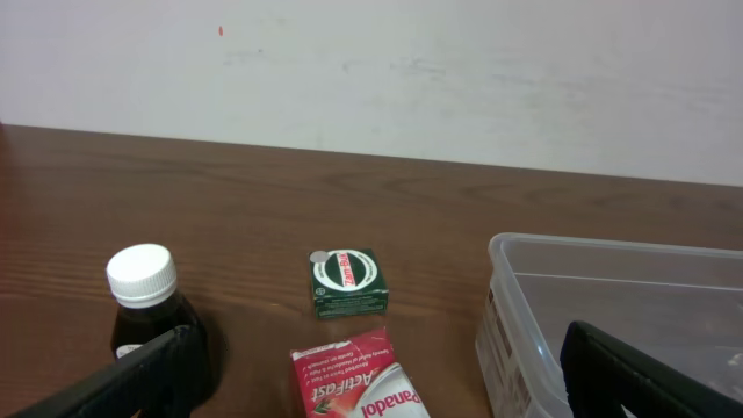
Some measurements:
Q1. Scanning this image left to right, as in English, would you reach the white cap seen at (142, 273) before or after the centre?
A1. Before

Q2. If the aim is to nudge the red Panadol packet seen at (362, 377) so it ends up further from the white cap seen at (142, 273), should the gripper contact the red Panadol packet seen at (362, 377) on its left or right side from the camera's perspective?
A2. Left

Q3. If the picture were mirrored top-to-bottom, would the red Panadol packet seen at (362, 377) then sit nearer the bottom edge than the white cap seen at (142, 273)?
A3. No

